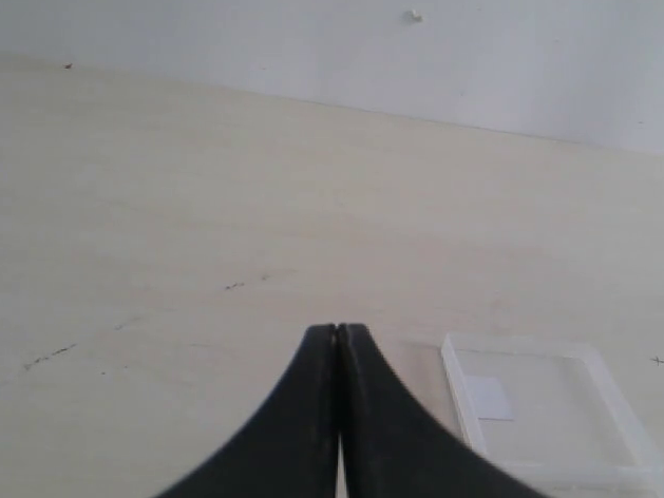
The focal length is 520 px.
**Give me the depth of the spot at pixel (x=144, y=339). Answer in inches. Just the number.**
12.9

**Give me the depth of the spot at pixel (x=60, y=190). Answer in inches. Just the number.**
16.9

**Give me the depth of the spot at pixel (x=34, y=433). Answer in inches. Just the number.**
10.7

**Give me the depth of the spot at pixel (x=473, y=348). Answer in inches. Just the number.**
14.7

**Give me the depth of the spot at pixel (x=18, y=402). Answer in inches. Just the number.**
11.1

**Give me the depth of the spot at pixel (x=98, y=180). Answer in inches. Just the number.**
17.7

